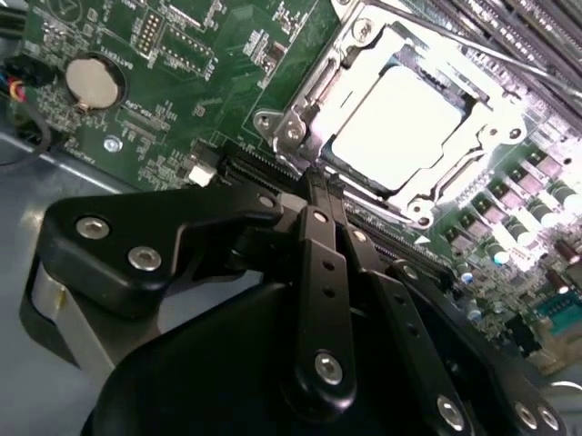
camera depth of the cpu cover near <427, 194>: 7 in
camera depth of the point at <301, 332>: 3 in
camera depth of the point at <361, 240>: 5 in
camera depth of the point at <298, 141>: 6 in
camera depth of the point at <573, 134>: 6 in
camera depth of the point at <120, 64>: 6 in
